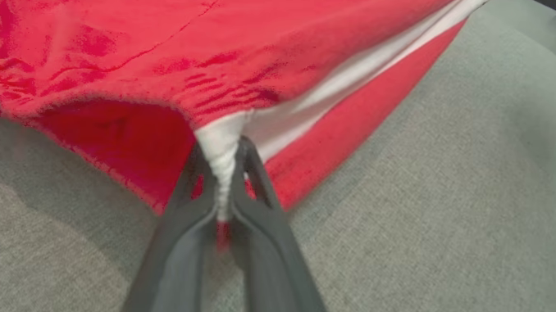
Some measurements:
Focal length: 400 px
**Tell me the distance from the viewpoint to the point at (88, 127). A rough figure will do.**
16 centimetres

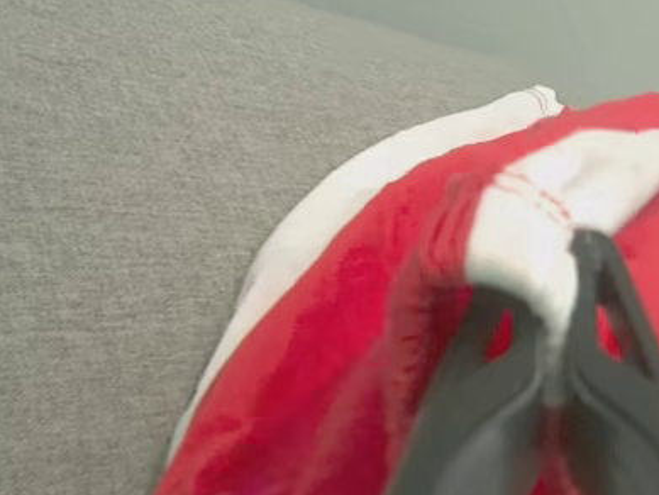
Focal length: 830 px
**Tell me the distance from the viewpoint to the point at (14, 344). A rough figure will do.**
18 centimetres

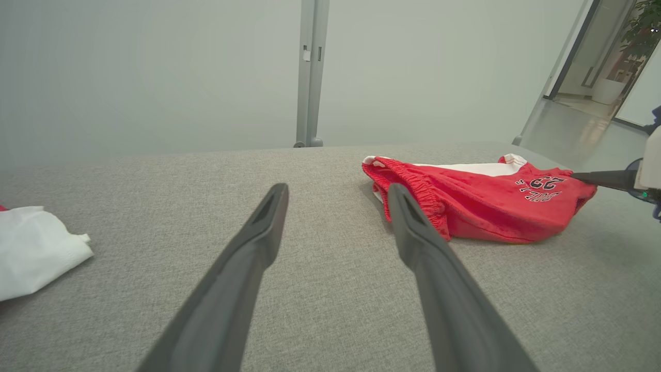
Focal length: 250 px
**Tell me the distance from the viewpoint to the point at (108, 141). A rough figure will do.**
60 centimetres

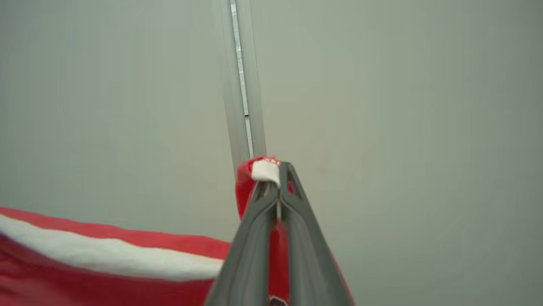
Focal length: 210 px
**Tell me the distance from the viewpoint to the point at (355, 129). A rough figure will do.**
42 centimetres

